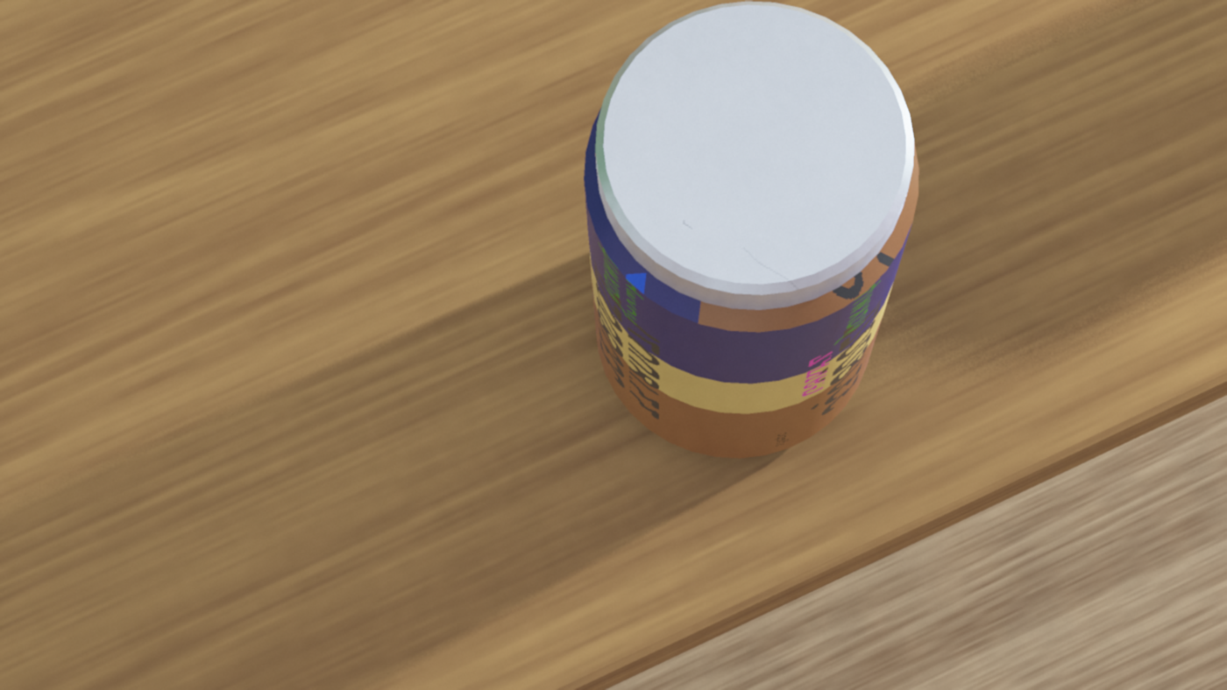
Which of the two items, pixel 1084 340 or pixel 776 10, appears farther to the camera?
pixel 1084 340

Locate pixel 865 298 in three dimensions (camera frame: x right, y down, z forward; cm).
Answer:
(6.2, -1.2, 53.4)

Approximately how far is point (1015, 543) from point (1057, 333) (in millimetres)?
909

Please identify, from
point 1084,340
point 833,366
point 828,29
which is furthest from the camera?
point 1084,340

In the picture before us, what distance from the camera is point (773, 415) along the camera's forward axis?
0.60 meters

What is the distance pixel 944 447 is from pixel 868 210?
0.495 feet

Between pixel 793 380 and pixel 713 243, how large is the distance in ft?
0.24

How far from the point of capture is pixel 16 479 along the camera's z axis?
64.7cm

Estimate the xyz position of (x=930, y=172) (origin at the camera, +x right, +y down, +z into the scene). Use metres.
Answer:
(0.099, -0.054, 0.673)

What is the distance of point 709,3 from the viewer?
69.2 centimetres

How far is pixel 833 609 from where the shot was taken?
1.53m

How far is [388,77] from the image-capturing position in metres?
0.69

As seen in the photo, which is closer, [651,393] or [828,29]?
[828,29]

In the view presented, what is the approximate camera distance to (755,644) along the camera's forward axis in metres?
1.52

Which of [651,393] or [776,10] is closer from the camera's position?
[776,10]

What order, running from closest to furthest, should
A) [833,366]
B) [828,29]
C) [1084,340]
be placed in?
[828,29]
[833,366]
[1084,340]

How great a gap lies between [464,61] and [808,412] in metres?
0.17

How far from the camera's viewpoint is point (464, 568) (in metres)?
0.64

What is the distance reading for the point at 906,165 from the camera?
20.36 inches

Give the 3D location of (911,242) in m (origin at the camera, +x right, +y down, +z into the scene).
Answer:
(0.092, -0.032, 0.666)

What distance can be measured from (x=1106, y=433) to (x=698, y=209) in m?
0.19

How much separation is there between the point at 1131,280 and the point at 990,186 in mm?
52

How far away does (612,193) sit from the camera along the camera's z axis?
0.52 m
